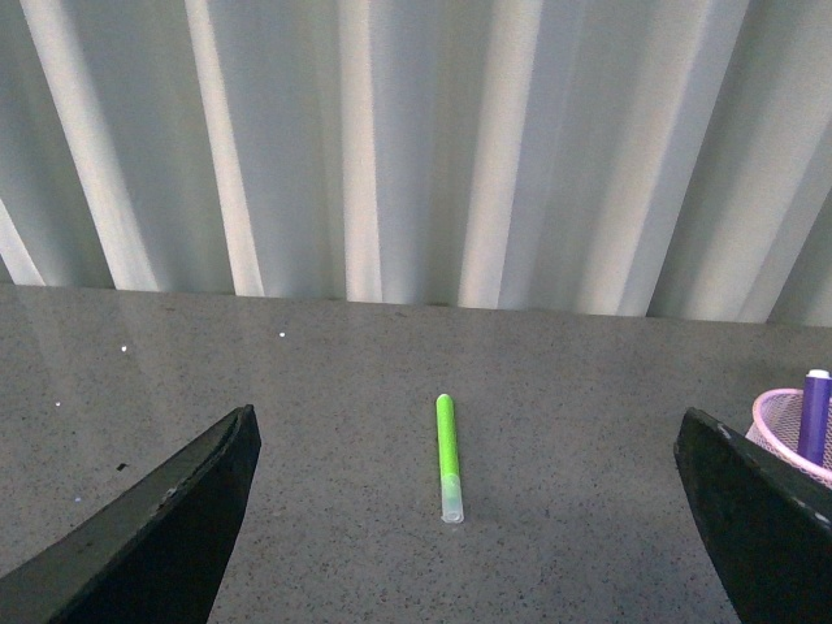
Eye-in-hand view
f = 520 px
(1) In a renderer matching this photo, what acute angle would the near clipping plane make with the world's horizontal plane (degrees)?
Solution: 59°.
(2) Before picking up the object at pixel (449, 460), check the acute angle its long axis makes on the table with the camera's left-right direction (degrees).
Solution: 89°.
